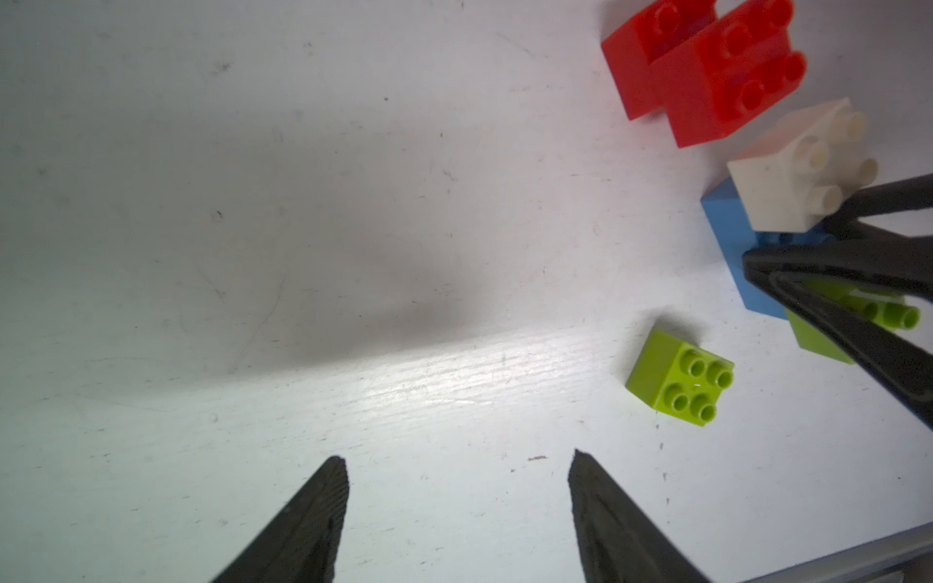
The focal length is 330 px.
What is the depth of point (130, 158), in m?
0.113
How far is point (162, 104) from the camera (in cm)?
11.1
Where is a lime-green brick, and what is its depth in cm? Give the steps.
Location: (682, 377)
Opposite edges: (665, 413), (695, 346)
Size in the image = √((695 - 665)² + (413 - 346)²) = 73 px
True size ≈ 3.1 cm
Depth = focal length · true size / size in the image = 330 · 3.1 / 73 = 14.0 cm
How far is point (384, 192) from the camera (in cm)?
12.8
